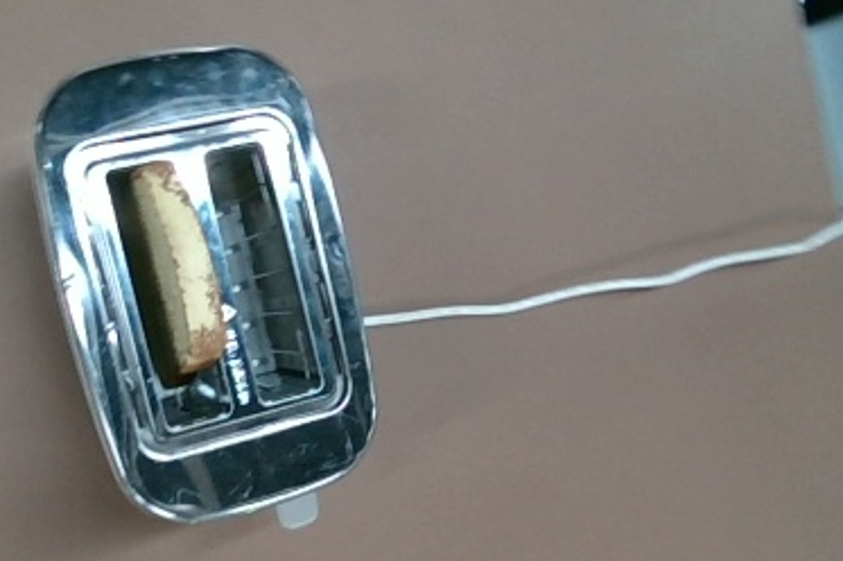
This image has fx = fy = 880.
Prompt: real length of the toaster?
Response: 244 mm.

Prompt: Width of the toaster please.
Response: 154 mm.

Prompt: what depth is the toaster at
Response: 456 mm.

